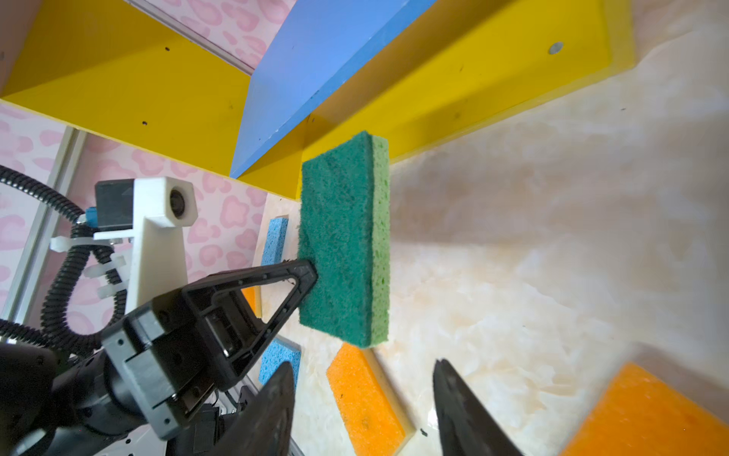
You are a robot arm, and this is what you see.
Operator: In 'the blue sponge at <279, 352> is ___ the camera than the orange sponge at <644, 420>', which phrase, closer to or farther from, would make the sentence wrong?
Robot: closer to
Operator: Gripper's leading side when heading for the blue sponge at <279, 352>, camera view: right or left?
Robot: left
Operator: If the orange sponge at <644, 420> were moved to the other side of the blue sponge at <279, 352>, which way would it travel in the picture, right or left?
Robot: left
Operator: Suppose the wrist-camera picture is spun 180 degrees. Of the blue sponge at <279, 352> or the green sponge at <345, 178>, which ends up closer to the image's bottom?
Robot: the green sponge
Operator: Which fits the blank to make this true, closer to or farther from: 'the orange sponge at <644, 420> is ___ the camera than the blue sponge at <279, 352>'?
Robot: closer to
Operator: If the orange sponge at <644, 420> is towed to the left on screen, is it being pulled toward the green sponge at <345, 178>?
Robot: yes
